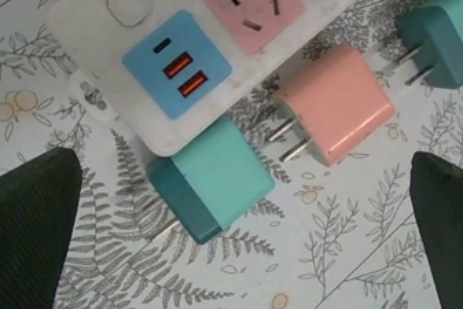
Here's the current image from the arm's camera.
From the camera's viewpoint, should the white power strip be moved right or left to close the sideways gap to the teal plug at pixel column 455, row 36?
A) right
B) left
Answer: A)
If this photo were flipped top-to-bottom, which side of the teal plug would the white power strip be on: right or left?
A) left
B) right
Answer: A)
